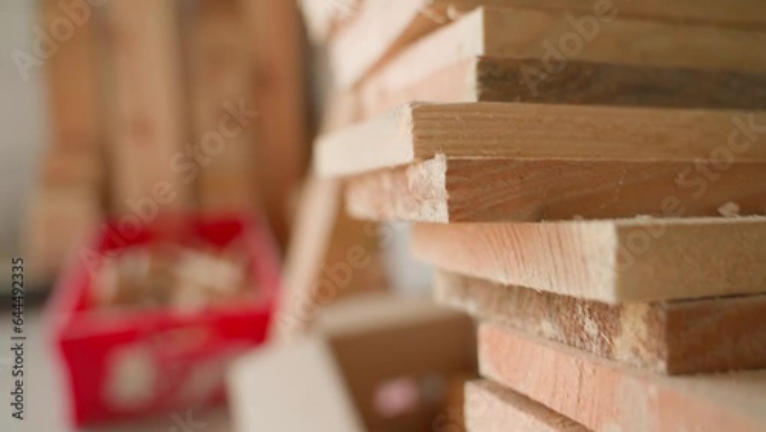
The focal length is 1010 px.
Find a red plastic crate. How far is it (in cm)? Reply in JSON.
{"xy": [157, 333], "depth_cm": 181.7}
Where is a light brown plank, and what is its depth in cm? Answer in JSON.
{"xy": [325, 259], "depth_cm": 179.0}
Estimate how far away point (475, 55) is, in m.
1.155
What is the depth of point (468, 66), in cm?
116.5
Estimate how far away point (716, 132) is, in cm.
115.7
